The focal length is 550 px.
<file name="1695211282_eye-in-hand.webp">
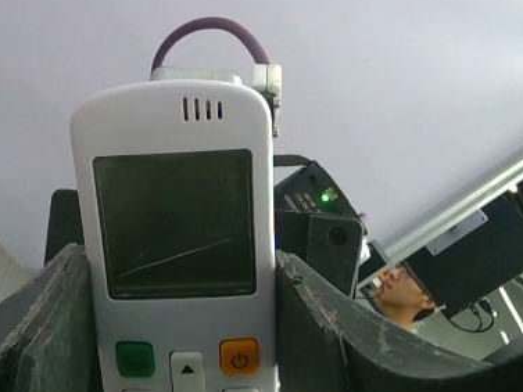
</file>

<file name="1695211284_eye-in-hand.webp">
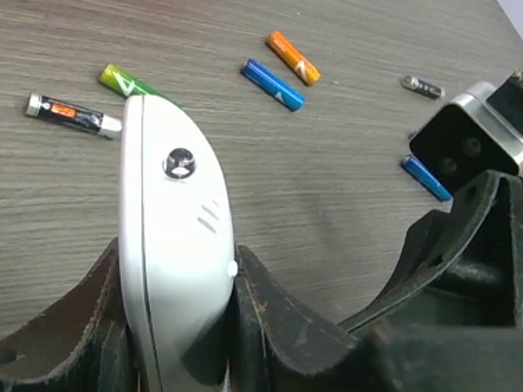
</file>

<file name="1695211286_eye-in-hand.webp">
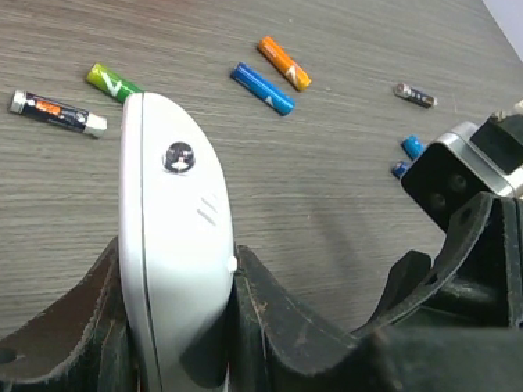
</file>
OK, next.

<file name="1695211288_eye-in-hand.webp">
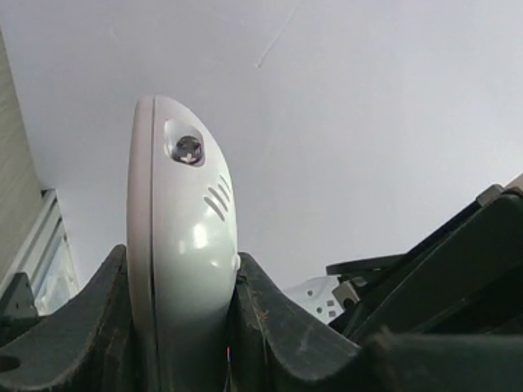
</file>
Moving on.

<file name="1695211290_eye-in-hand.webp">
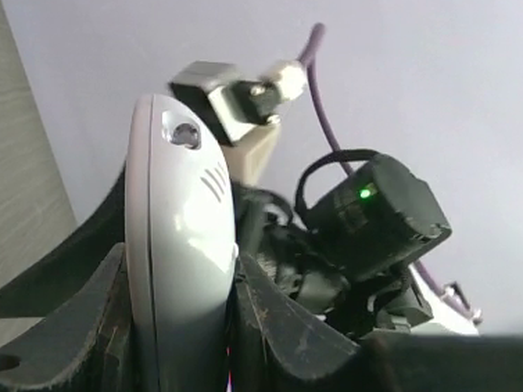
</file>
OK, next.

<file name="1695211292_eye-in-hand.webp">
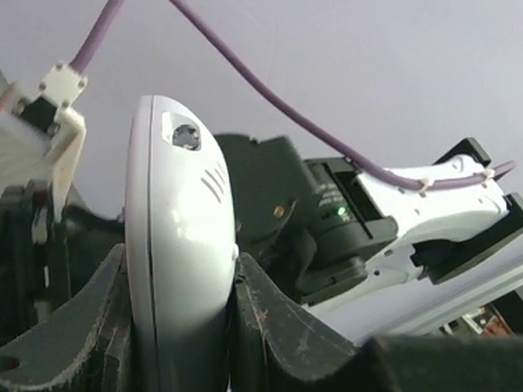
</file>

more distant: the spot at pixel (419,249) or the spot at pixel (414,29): spot at pixel (414,29)
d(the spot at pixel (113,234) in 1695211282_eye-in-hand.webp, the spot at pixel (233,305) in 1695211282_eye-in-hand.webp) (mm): 32
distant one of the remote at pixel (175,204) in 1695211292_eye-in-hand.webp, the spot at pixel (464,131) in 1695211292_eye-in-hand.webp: spot at pixel (464,131) in 1695211292_eye-in-hand.webp
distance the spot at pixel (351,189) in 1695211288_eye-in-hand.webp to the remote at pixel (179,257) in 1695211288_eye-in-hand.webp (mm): 732
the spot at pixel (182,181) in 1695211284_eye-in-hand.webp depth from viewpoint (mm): 88
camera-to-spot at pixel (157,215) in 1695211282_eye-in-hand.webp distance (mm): 120
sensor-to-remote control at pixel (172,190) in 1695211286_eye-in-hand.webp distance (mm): 86
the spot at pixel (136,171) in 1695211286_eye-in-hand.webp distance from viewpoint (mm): 87
